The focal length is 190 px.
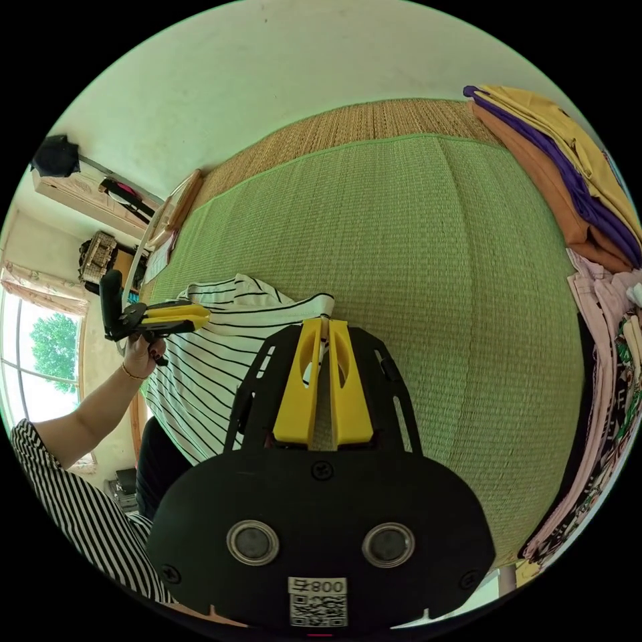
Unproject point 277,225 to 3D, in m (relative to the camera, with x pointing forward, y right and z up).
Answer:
(0.388, -0.107, 0.233)

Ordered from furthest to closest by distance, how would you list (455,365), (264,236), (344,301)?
(264,236) > (344,301) > (455,365)

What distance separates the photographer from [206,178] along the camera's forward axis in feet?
2.37

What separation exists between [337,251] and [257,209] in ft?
1.01

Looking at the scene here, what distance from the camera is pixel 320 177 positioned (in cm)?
36.3

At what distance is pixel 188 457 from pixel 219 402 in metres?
0.22

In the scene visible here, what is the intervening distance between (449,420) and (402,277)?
0.21 m

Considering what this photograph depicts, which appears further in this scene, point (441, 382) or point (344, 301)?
point (344, 301)

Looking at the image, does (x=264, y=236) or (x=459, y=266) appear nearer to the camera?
(x=459, y=266)

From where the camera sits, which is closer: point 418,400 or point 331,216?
point 418,400

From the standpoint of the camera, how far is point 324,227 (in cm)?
33.1

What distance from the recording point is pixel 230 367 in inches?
13.62

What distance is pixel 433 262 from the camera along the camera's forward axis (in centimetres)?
23.4

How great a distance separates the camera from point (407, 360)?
0.761ft

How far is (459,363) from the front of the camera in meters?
0.20

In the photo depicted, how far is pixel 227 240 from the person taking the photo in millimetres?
466

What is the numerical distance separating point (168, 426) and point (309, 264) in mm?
592

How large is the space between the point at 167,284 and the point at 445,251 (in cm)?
95.2

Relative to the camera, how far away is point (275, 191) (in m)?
0.42

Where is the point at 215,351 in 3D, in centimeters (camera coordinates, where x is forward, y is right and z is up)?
(37.8, -24.5, -5.8)

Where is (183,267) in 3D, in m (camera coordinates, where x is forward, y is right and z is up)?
(0.580, -0.543, 0.226)

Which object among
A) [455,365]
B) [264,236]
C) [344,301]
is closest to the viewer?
[455,365]
